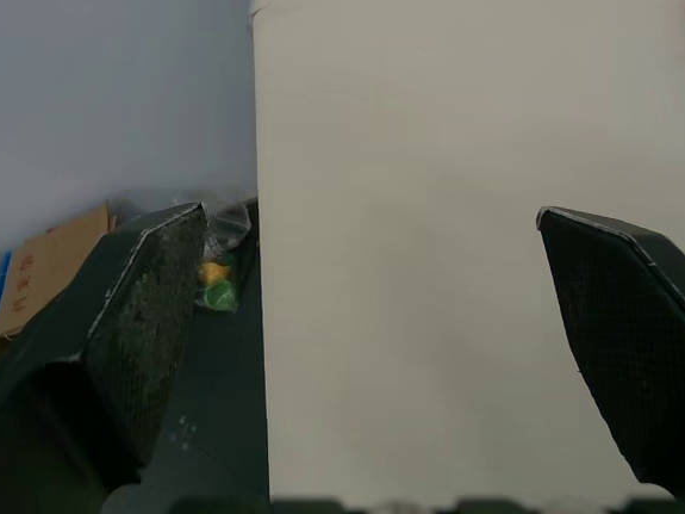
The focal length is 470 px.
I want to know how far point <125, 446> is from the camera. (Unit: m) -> 0.064 m, roughly.
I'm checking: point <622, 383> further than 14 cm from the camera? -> no
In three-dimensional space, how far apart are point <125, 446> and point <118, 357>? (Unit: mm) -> It comes to 13 mm.
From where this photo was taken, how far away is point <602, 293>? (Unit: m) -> It's roughly 0.077 m from the lens.
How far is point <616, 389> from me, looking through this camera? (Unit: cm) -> I'd say 7.3 cm.
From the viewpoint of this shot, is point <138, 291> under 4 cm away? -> no
